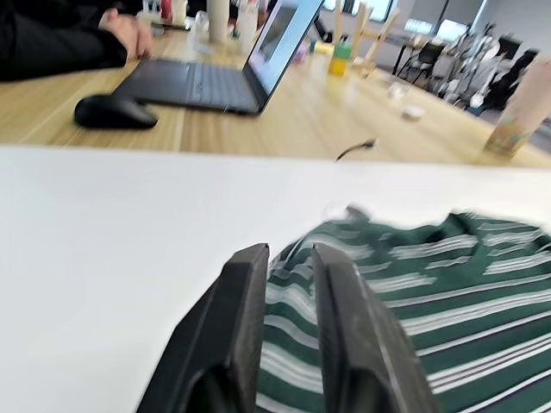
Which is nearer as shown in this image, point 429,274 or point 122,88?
point 429,274

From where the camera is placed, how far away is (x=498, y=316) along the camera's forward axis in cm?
19.1

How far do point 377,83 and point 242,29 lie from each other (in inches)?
19.82

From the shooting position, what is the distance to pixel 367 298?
6.3cm

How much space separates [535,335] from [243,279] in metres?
0.24

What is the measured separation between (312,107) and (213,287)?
22.52 inches

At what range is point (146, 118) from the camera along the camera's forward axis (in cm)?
36.9

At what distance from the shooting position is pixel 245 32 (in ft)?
3.17

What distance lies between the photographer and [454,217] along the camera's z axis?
276mm

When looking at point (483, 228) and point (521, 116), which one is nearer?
point (483, 228)

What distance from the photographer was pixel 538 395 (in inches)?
5.81

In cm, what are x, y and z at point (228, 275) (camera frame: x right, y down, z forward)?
(-1.3, 1.9, 7.2)

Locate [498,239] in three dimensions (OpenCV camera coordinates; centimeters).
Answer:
(23.6, 3.5, 26.8)

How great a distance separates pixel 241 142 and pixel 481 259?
1.052 ft

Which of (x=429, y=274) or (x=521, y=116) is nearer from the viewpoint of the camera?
(x=429, y=274)

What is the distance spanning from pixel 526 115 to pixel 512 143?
54 mm

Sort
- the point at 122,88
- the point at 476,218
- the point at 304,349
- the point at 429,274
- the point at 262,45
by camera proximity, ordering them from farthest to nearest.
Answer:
the point at 262,45
the point at 122,88
the point at 476,218
the point at 429,274
the point at 304,349

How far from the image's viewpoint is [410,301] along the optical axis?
189 mm

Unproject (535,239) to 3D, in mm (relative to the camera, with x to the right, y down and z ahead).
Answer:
(294, 37, 283)

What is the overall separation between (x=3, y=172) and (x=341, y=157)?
0.39 metres

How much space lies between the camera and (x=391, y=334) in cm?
5.7

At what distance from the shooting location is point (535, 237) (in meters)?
0.28

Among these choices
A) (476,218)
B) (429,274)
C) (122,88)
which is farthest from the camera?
(122,88)
